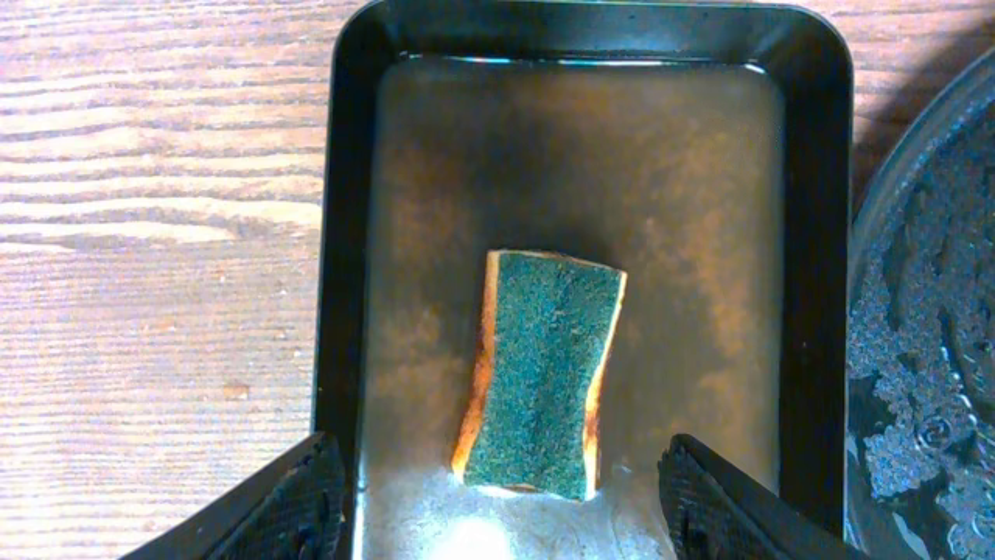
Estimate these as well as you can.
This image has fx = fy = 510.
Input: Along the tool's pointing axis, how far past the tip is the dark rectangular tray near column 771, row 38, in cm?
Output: approx. 14.4 centimetres
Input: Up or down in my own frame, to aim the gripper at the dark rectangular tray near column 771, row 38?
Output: up
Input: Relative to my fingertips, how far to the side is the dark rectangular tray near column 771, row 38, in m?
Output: right: 0.104 metres
